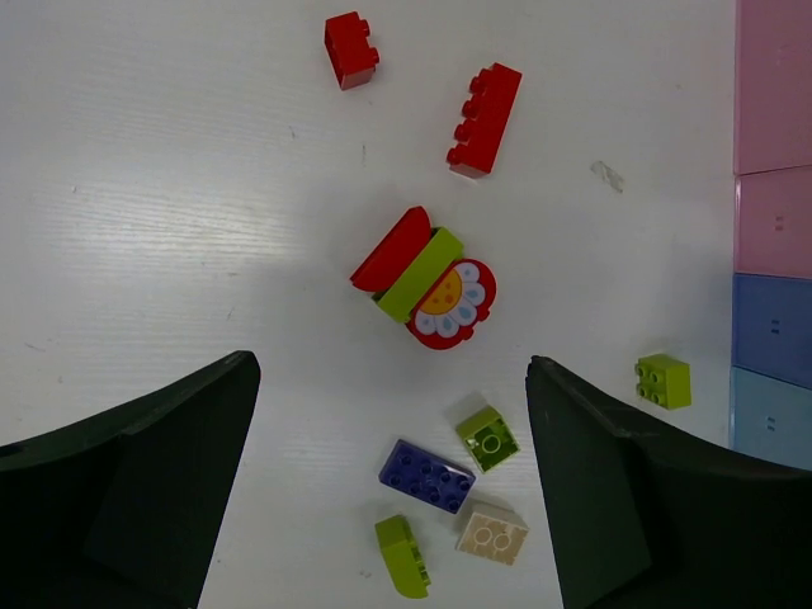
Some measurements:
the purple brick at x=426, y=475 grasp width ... 3 centimetres
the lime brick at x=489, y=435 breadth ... 3 centimetres
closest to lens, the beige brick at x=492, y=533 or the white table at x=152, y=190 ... the white table
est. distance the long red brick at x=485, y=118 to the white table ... 21 centimetres
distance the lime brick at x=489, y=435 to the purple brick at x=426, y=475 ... 5 centimetres
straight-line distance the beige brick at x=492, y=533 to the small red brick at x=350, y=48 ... 33 centimetres
